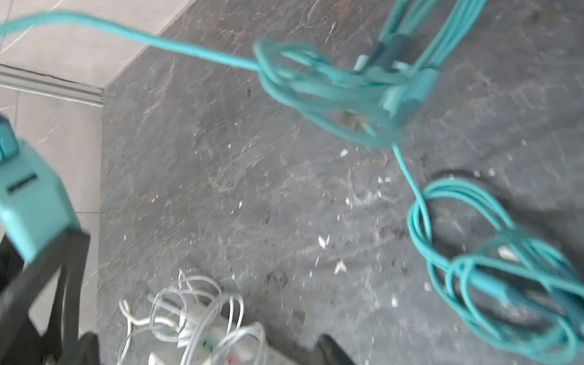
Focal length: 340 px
Please compare the surface at (259, 207) and the surface at (509, 243) and say which is nearer to the camera. -> The surface at (509, 243).
What's the depth of the surface at (0, 48) in this frame (m)? -> 0.545 m.
How far does the surface at (286, 169) lie from the point of view of this shot (m)? -> 0.347 m.
How far does the surface at (496, 93) lie from the point of view of this shot (m)? -> 0.244 m.
What's the extra depth of the surface at (97, 70) beyond the surface at (162, 101) (m)? -> 0.157 m.
Distance of the surface at (97, 70) relative to the surface at (509, 243) (m)? -> 0.770 m.
